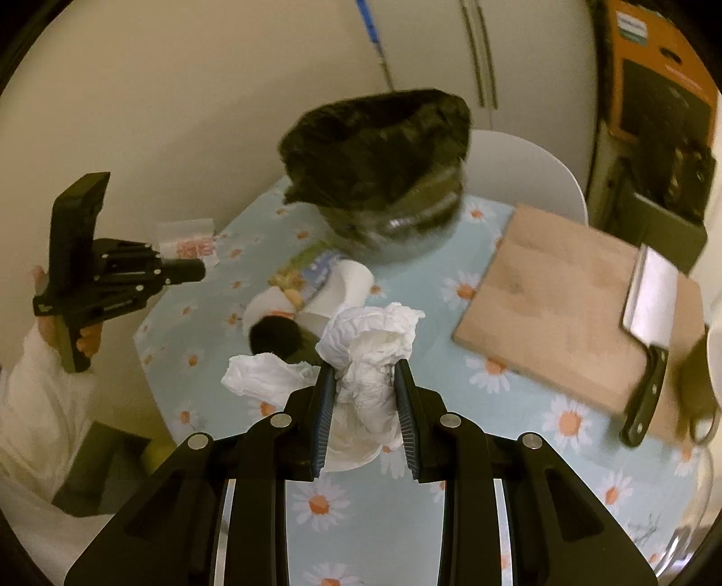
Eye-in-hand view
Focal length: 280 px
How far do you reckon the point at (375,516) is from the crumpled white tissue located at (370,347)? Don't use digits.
Twenty centimetres.

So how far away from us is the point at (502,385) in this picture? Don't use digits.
Twenty-four centimetres.

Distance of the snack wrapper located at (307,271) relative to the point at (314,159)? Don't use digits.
Sixteen centimetres.

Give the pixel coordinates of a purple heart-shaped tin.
No purple heart-shaped tin in this image.

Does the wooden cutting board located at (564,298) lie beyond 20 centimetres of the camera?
Yep.

